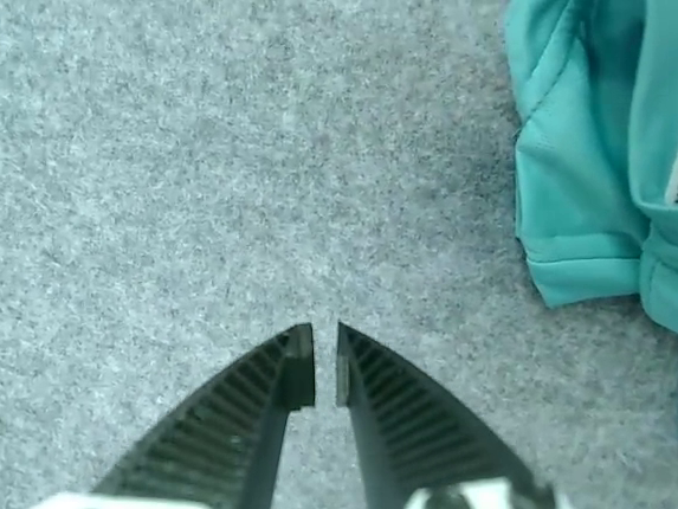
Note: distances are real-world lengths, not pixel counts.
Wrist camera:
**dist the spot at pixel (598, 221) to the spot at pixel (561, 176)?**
The distance is about 1.9 centimetres.

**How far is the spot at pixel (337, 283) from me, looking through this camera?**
Maybe 20.3 centimetres.

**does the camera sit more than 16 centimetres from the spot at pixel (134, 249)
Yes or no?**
Yes.

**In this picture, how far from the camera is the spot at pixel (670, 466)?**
About 19.0 centimetres.

